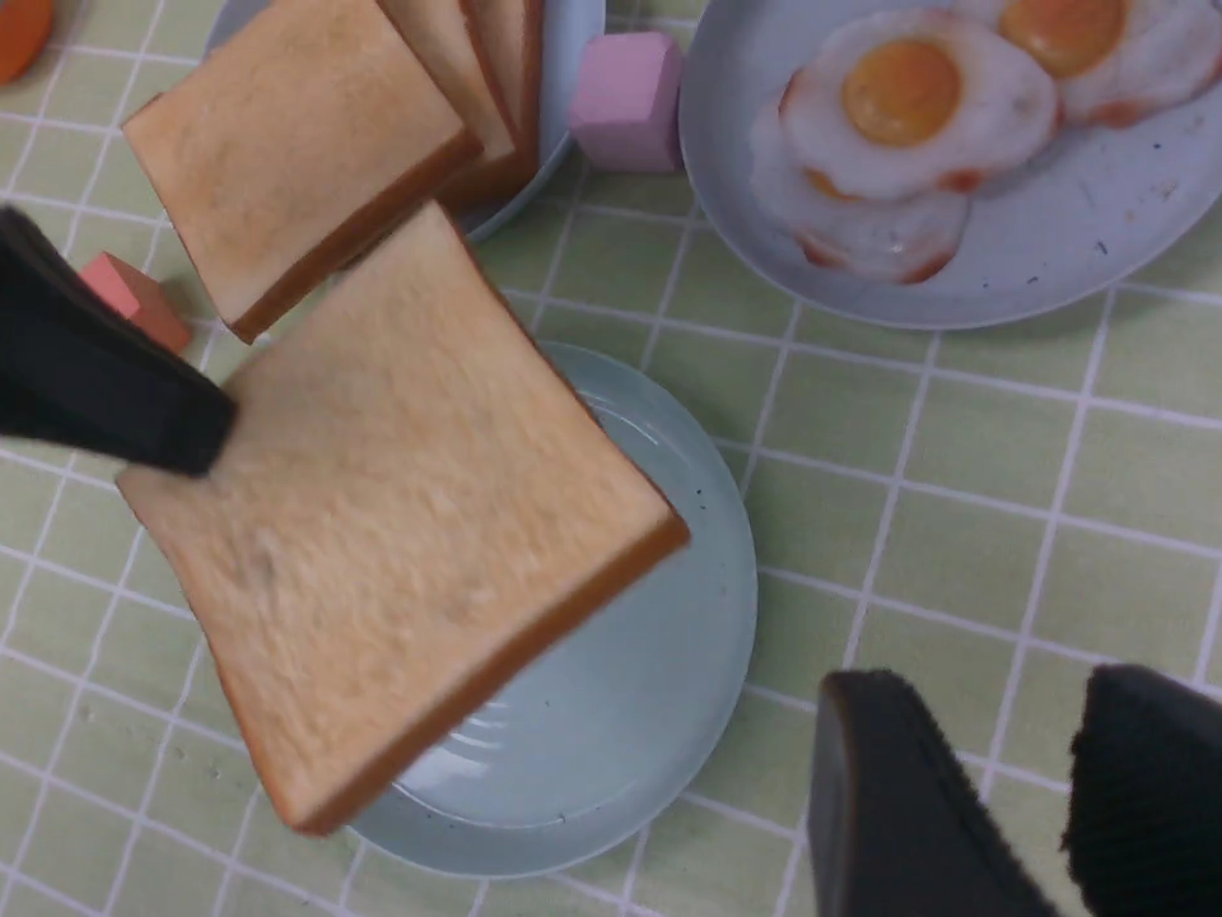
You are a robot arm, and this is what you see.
1. From the camera's viewpoint, would 'go right of the toast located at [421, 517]' be a good hint for finding the egg located at [919, 103]?
A: yes B: no
A
2. A gripper sweeps horizontally across the image from the left edge to the right edge. Which does it pass first, the egg located at [919, 103] or the toast?
A: the egg B: the toast
B
3. In a coordinate system for this image where y increases upward, would the toast get a higher y value than the egg located at [919, 103]?
A: no B: yes
A
4. Ranked by vertical place in the image, with rank 1 nearest the top edge, which of the egg located at [919, 103] or the toast has the lower-numbered rank?
A: the egg B: the toast
A
